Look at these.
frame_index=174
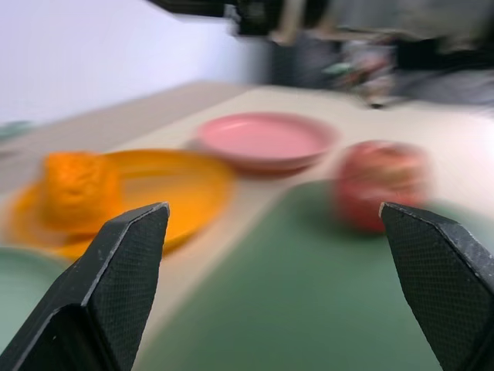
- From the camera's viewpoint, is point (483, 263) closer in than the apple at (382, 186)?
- yes
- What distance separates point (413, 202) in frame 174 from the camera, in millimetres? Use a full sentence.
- The distance between the lens and point (413, 202) in frame 174 is 227mm.
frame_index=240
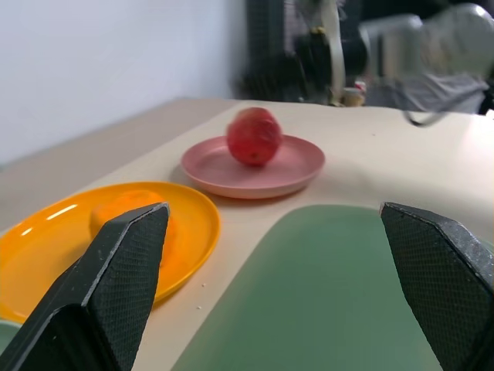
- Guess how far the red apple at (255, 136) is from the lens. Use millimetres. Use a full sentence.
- Judging by eye, the red apple at (255, 136) is 376mm from the camera.
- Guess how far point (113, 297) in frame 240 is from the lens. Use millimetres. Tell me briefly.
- The camera is separated from point (113, 297) in frame 240 by 64mm.
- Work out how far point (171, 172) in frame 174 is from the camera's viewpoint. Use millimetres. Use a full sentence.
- The picture puts point (171, 172) in frame 174 at a depth of 350mm.
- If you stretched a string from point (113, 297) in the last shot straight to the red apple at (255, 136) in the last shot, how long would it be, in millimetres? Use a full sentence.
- The Euclidean distance from point (113, 297) in the last shot to the red apple at (255, 136) in the last shot measures 326mm.
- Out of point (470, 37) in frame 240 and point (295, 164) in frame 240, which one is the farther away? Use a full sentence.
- Of point (470, 37) in frame 240 and point (295, 164) in frame 240, the camera is farther from point (295, 164) in frame 240.
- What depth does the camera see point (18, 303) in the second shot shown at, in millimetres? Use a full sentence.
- Point (18, 303) in the second shot shown is at a depth of 221mm.
